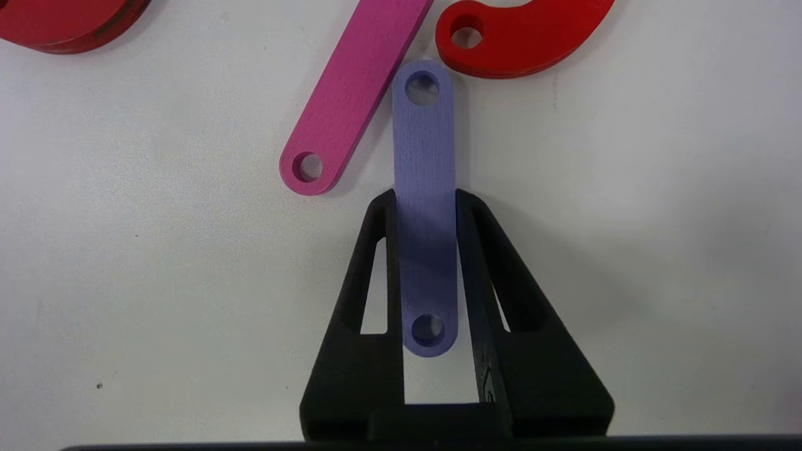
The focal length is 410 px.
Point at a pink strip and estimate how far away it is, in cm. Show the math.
Location: (385, 19)
Endpoints: (322, 73), (378, 103)
Apparent size = √((378 − 322)² + (103 − 73)²) = 64 px
Physical size ≈ 1.9 cm
Depth = focal length × physical size / apparent size = 410 × 1.9 / 64 = 12.2 cm
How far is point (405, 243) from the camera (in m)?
0.115
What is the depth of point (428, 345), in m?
0.118
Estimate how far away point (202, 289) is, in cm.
13.2
